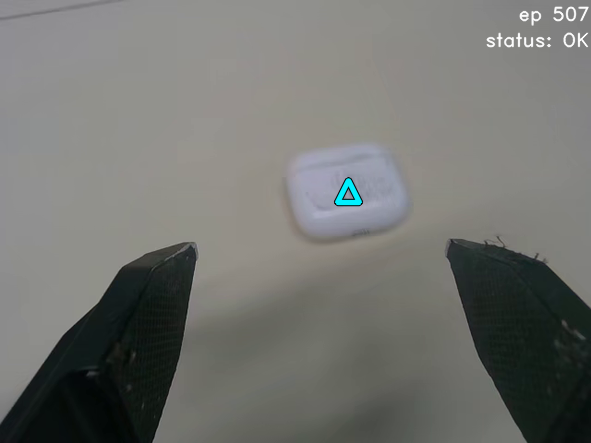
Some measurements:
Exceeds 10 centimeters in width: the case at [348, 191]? Nope.
